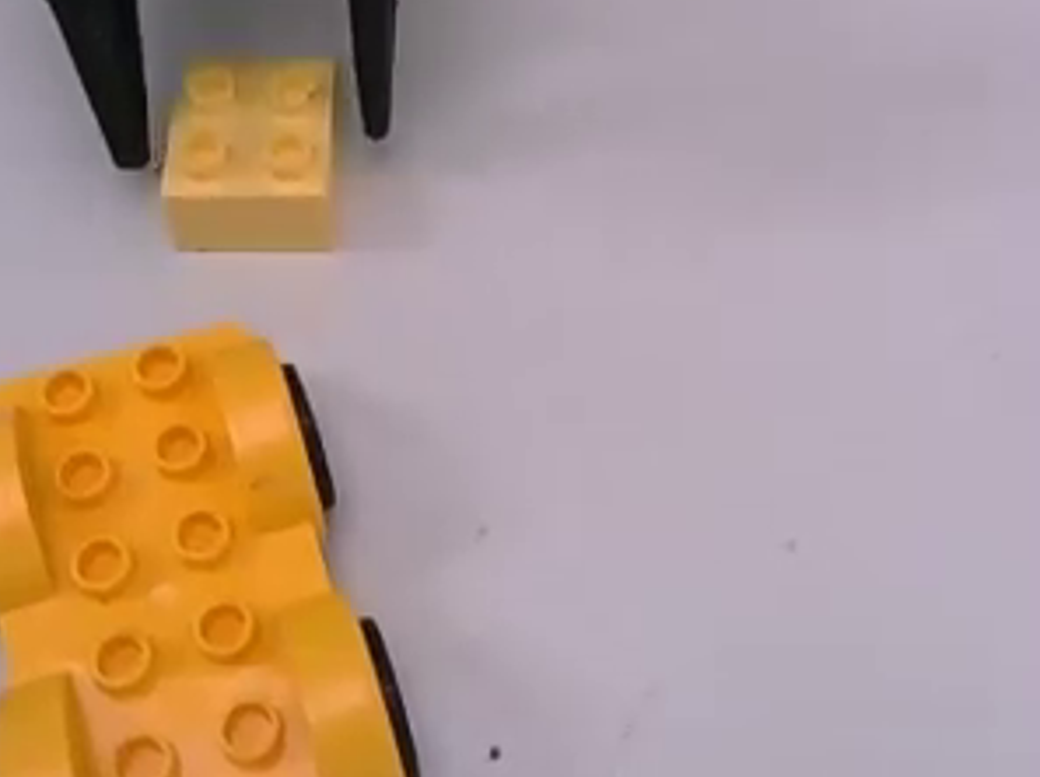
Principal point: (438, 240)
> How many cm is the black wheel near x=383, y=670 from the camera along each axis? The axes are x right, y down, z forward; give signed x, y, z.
(-0.8, 6.5, 20.9)
